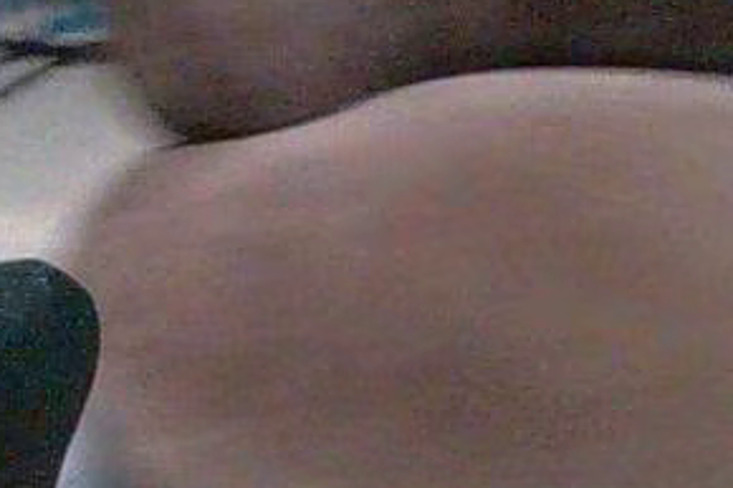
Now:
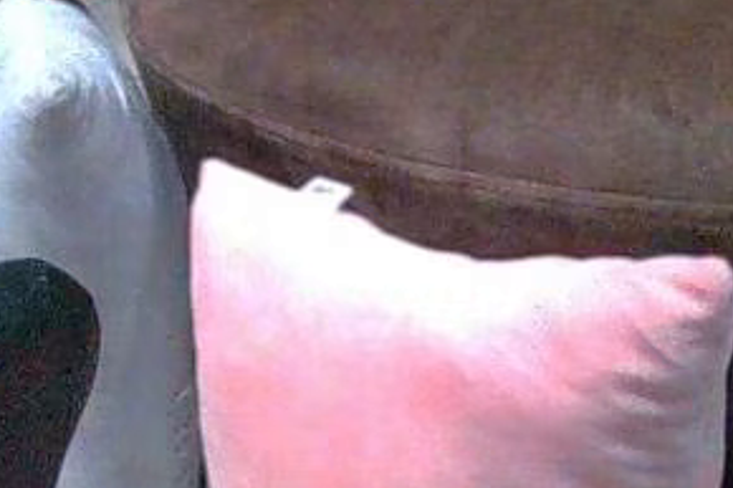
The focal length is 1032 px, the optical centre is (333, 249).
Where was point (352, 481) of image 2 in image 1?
out of view
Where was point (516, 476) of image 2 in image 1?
out of view
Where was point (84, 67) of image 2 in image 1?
hidden
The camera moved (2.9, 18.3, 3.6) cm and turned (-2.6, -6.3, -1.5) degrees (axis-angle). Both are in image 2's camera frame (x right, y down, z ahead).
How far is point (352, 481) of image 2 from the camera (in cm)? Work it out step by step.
In image 1: out of view, so can't triangulate
Depth ≈ 39.9 cm
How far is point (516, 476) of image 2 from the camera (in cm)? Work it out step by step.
In image 1: out of view, so can't triangulate
Depth ≈ 35.1 cm
